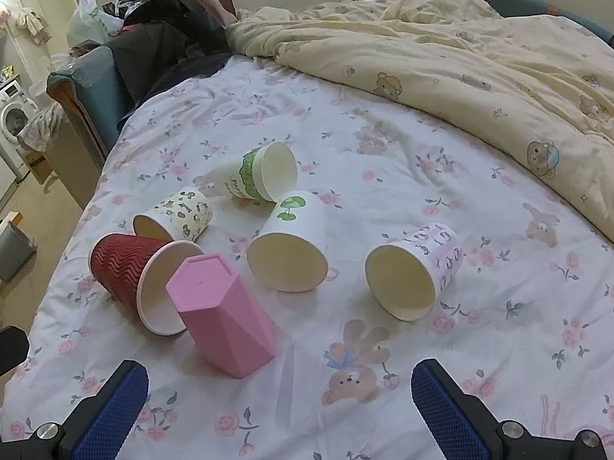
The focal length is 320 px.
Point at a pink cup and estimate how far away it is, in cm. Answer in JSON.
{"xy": [232, 333], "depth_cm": 21.9}
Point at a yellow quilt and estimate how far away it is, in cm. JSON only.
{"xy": [496, 87], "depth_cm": 36.5}
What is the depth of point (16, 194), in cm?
188.5
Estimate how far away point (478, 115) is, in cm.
35.1
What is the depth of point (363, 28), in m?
0.612
